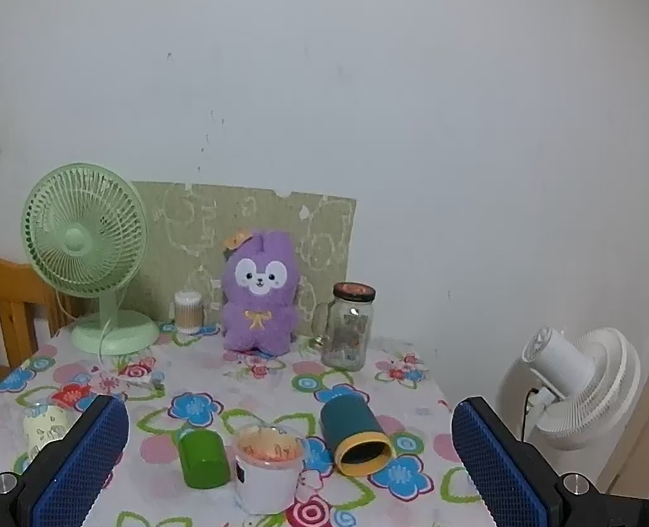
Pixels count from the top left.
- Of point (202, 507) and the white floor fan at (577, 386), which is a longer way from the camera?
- The white floor fan at (577, 386)
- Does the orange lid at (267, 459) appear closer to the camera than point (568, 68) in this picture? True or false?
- True
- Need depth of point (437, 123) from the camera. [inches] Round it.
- Approximately 28 in
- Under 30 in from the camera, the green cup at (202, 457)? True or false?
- True
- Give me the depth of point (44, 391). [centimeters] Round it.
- Approximately 44 cm
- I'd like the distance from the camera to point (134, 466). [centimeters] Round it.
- Approximately 35 cm
